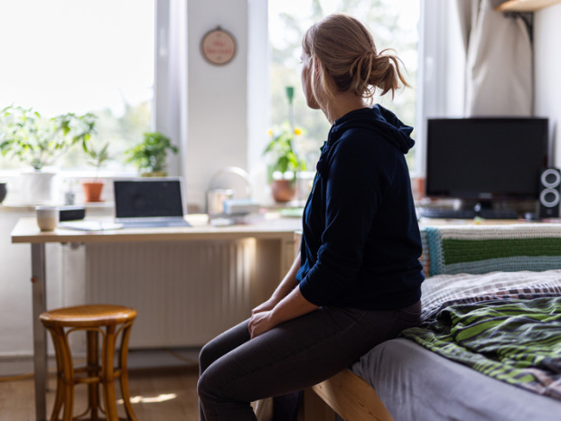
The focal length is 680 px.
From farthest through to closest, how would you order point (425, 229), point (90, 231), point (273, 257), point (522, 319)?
point (273, 257)
point (90, 231)
point (425, 229)
point (522, 319)

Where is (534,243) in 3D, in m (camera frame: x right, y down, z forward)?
(0.79, 0.10, 2.12)

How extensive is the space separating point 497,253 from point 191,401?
139cm

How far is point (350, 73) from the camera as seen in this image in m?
1.61

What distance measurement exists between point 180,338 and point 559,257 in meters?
1.74

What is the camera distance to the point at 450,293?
180 cm

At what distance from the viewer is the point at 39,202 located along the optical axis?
3.04 meters

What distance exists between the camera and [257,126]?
3465 millimetres

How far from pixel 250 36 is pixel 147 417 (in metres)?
1.87

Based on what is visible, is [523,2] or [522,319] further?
[523,2]

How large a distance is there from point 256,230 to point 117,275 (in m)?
0.84

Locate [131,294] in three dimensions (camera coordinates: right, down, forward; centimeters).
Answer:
(-67, 38, 310)

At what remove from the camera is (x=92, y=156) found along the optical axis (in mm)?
3187

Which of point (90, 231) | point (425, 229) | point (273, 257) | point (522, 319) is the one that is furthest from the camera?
point (273, 257)

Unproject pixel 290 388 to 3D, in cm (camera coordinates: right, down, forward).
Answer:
(2, 41, 159)

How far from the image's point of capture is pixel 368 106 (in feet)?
5.52

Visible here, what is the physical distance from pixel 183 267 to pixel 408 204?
5.71 ft

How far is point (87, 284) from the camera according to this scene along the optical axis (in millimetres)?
3042

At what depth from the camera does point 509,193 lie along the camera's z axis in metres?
3.24

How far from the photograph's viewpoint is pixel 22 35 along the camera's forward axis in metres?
3.18

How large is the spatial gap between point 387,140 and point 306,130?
197 cm

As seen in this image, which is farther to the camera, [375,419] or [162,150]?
[162,150]

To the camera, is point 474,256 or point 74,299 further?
point 74,299
